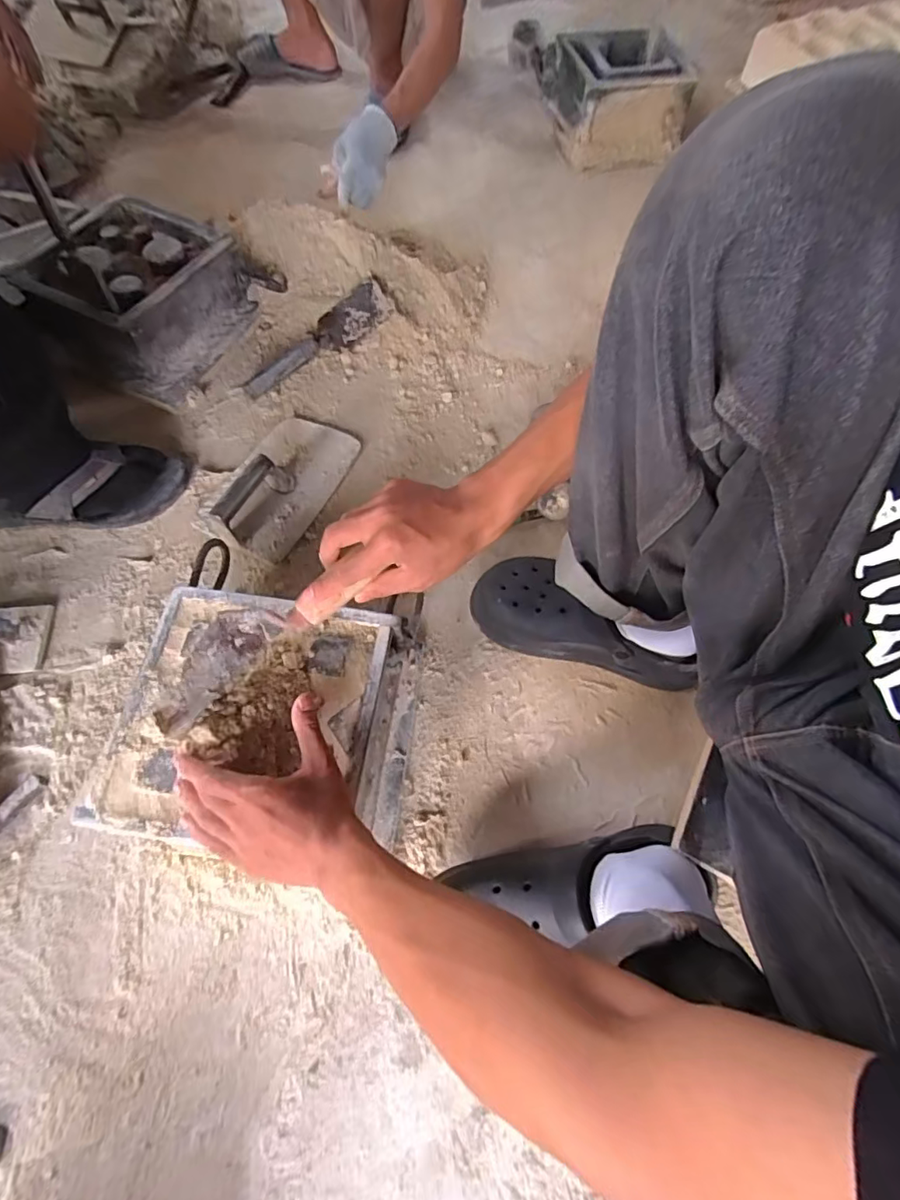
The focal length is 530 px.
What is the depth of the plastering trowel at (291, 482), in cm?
71.1
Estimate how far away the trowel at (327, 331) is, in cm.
83.0
